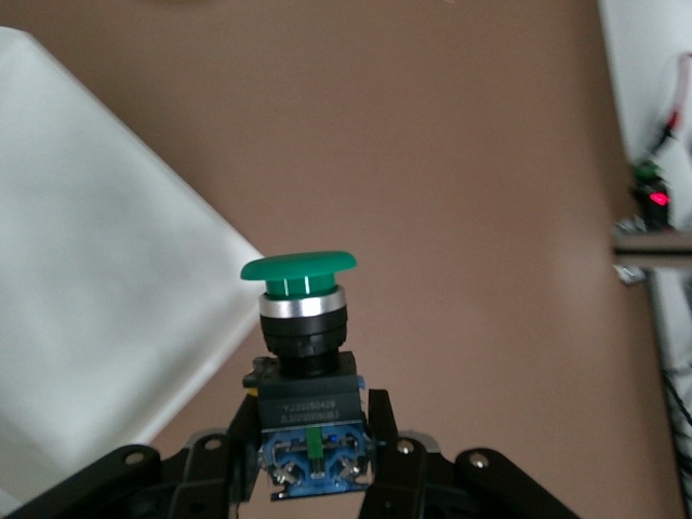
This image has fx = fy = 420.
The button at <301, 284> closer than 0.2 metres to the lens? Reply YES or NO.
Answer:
YES
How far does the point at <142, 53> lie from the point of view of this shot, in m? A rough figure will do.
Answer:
The depth is 0.38 metres.
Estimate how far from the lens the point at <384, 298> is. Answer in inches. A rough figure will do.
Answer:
Approximately 18 inches.
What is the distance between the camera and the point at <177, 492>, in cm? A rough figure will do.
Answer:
That's 9 centimetres.
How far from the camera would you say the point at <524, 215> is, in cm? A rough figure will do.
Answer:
48 centimetres, roughly.
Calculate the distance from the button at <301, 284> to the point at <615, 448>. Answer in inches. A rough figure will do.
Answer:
Straight line: 23 inches.
